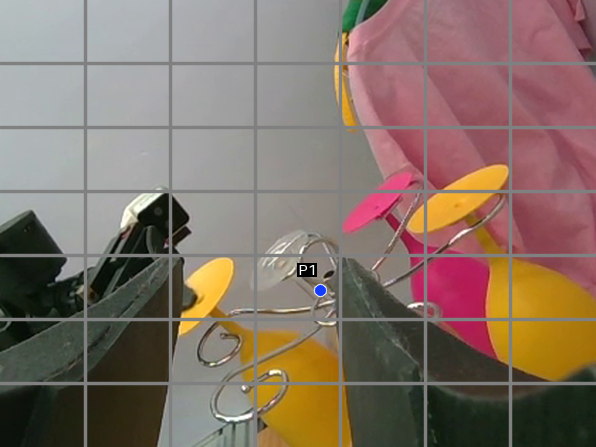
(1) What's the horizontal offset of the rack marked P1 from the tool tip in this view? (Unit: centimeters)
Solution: 3.6 centimeters right
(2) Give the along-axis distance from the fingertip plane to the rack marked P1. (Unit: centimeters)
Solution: 13.5 centimeters
